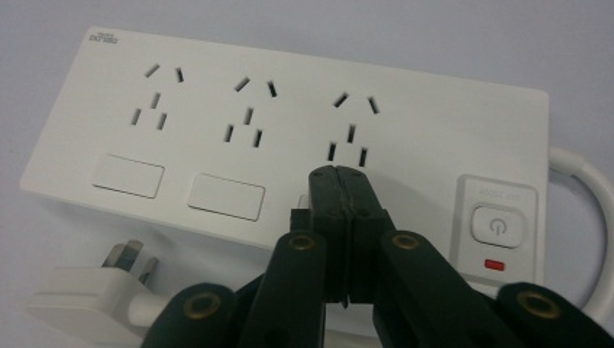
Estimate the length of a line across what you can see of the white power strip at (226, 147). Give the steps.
Actual size ≈ 21.3 cm
Edge pixels: (47, 121), (547, 196)
Size in the image = √((547 - 47)² + (196 - 121)²) = 506 px
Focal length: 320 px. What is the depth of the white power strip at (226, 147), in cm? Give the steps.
Distance = focal length × actual size / size in the image = 320 × 21.3 / 506 = 13.5 cm
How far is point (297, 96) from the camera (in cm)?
13.6
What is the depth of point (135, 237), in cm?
15.1
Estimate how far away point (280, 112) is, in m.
0.134
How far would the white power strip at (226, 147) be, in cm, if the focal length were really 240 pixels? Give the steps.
Distance = focal length × actual size / size in the image = 240 × 21.3 / 506 = 10.1 cm
